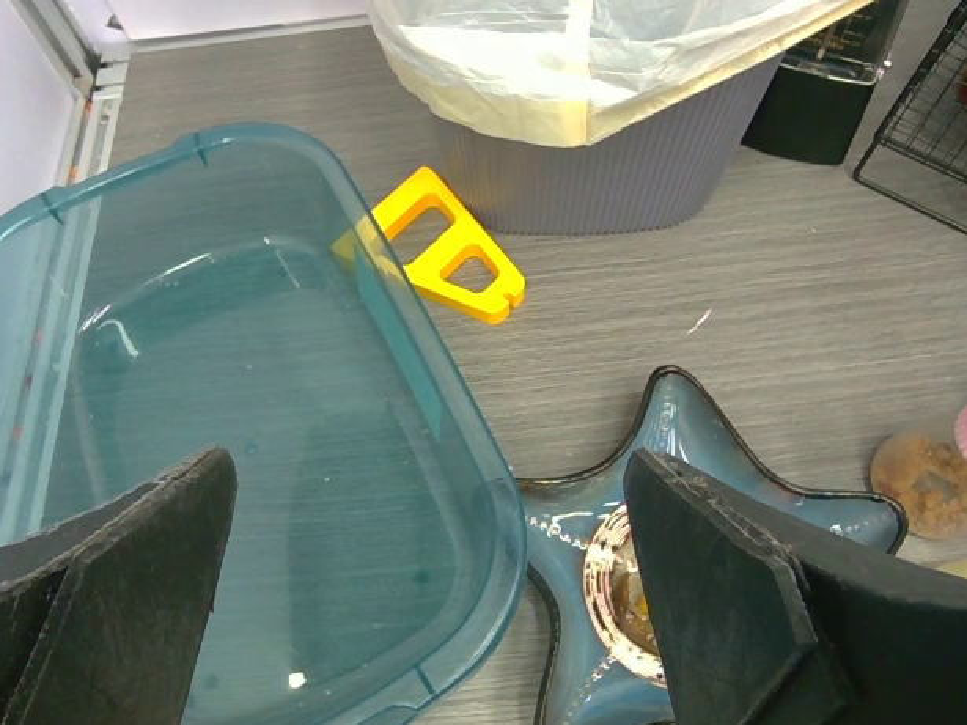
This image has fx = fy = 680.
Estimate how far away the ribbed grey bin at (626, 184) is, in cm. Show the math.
Real size ~ 18.7 cm
Edge pixels: (453, 190), (739, 139)
Apparent size = sqrt((739 - 453)**2 + (190 - 139)**2) = 291 px
Distance from the camera = focal length * real size / apparent size = 680 * 18.7 / 291 = 43.7 cm
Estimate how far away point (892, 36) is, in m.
0.434
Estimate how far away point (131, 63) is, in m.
0.598
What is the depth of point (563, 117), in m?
0.313
